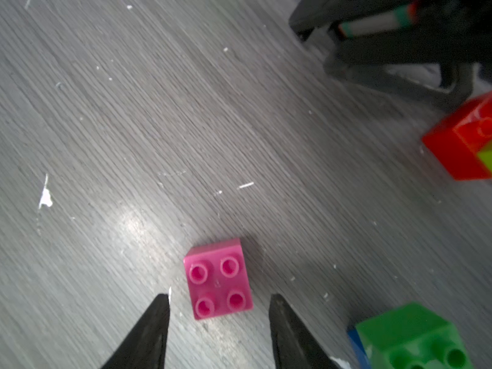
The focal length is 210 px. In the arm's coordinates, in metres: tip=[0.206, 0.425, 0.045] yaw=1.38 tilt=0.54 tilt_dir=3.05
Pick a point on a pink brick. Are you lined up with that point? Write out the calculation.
Pink brick: at (217, 277)
Going straight down, the gripper lands at: (228, 296)
Error right in the image ≈ -0.006 m
Error up in the image ≈ 0.008 m
Image right, in the arm's axes = (cos(yaw), sin(yaw)) = (cos(1.38), sin(1.38)) = (0.190, 0.982)
Image up, in the arm's axes = (-sin(yaw), cos(yaw)) = (-0.982, 0.190)
Move = error right × image right + error up × image up = -0.006 × (0.190, 0.982) + 0.008 × (-0.982, 0.190) = (-0.009, -0.004) m
New position = tip + move = (0.206, 0.425) + (-0.009, -0.004) = (0.197, 0.421) m
Distance to move = √((-0.009)² + (-0.004)²) = 0.010 m
Lined up (within 0.02 m)? 0.010 < 0.02, so yes
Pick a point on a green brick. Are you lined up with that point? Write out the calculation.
Green brick: at (409, 335)
Going straight down, the gripper lands at: (228, 296)
Error right in the image ≈ 0.077 m
Error up in the image ≈ -0.008 m
Image right, in the arm's axes = (cos(yaw), sin(yaw)) = (cos(1.38), sin(1.38)) = (0.190, 0.982)
Image up, in the arm's axes = (-sin(yaw), cos(yaw)) = (-0.982, 0.190)
Move = error right × image right + error up × image up = 0.077 × (0.190, 0.982) + (-0.008) × (-0.982, 0.190) = (0.022, 0.074) m
New position = tip + move = (0.206, 0.425) + (0.022, 0.074) = (0.228, 0.499) m
Distance to move = √(0.022² + 0.074²) = 0.077 m
Lined up (within 0.02 m)? 0.077 ≥ 0.02, so no
